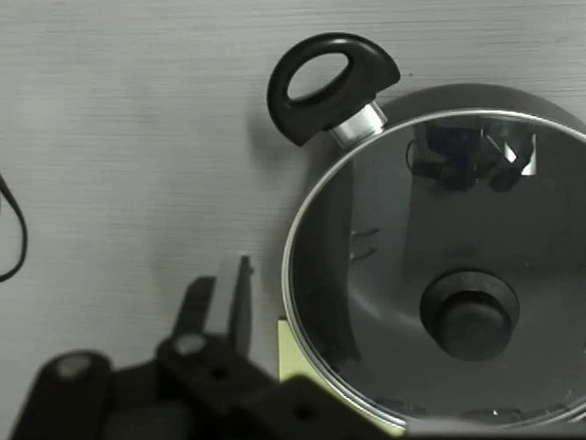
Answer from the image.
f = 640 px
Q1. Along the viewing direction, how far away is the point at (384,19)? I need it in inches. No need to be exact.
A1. Around 19 inches.

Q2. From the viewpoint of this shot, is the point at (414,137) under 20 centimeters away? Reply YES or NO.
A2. NO.

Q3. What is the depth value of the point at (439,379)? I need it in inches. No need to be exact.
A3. Around 20 inches.

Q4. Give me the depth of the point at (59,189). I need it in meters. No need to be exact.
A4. Around 0.61 meters.

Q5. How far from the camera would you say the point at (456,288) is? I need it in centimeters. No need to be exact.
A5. Around 40 centimeters.

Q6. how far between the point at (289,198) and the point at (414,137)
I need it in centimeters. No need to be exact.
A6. Around 17 centimeters.

